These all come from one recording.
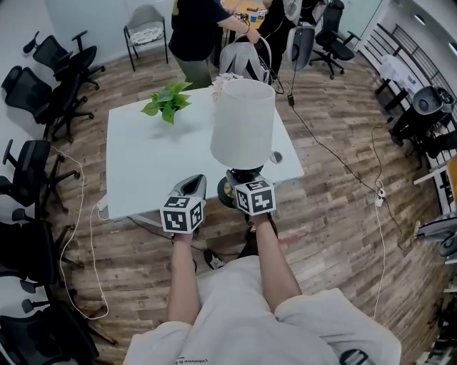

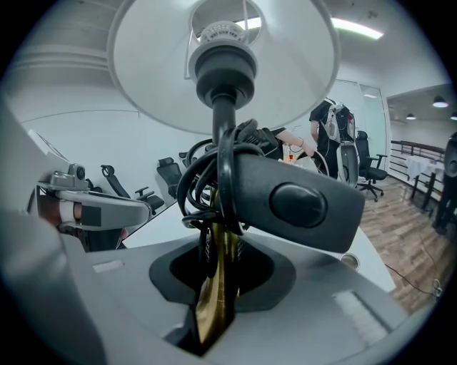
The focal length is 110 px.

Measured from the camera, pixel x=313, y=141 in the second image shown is 1.75 m away.
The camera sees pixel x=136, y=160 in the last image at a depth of 1.47 m.
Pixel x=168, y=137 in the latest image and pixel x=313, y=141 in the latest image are 3.03 m apart.
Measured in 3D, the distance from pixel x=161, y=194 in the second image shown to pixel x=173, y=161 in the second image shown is 0.71 m.
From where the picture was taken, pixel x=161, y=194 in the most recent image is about 1.91 m away.
